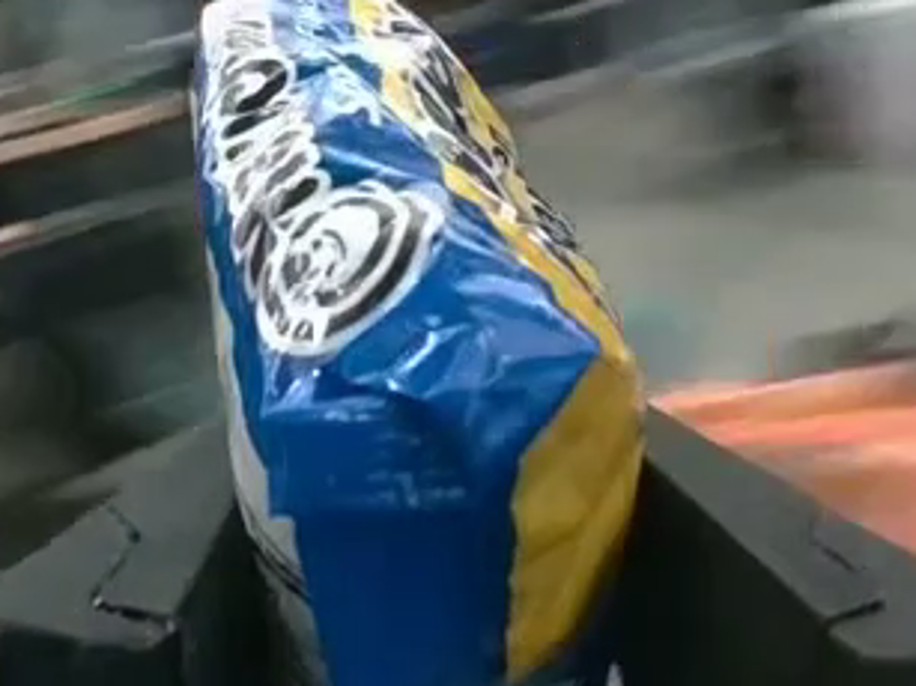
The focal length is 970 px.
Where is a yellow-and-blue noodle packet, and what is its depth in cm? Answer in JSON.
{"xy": [398, 368], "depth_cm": 6.9}
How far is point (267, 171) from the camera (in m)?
0.085
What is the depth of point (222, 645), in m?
0.069
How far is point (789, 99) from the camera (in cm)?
391.8
